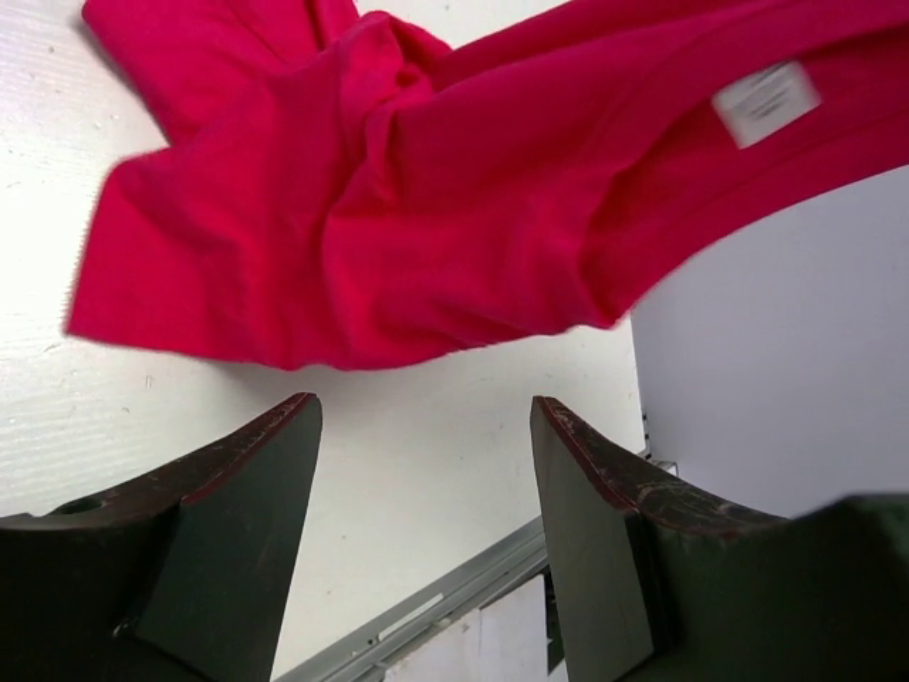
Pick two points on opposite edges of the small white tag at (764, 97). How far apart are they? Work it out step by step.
Real size: about 1.9 cm
Edges: (752, 75), (781, 127)
Size in pixels = sqrt((781 - 752)^2 + (127 - 75)^2) = 60 px
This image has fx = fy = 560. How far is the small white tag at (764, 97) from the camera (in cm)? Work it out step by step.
Distance from the camera = focal length * real size / size in pixels = 560 * 1.9 / 60 = 17.7 cm
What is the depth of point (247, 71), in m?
0.36
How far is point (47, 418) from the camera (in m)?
0.28
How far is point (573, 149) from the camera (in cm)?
20.5
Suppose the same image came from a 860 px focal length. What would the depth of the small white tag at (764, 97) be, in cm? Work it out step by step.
Distance from the camera = focal length * real size / size in pixels = 860 * 1.9 / 60 = 27.2 cm
